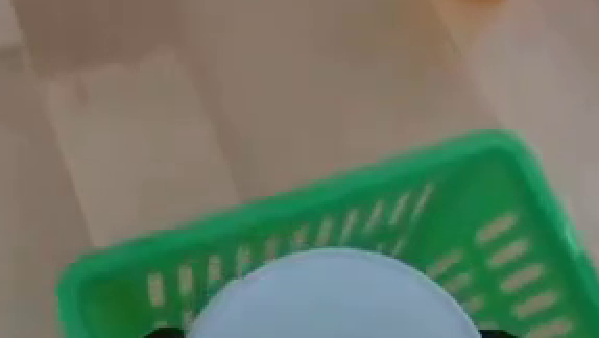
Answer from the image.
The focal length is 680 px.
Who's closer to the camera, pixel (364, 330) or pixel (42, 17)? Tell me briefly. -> Pixel (364, 330), I think.
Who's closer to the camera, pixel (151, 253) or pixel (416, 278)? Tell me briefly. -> Pixel (416, 278), I think.
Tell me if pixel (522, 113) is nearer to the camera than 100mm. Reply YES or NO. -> NO.
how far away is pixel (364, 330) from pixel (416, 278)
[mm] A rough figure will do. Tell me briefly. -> 11mm or so.
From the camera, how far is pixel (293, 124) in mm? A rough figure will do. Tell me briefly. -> Looks like 224mm.
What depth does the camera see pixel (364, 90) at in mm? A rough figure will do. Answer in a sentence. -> Pixel (364, 90) sits about 236mm away.
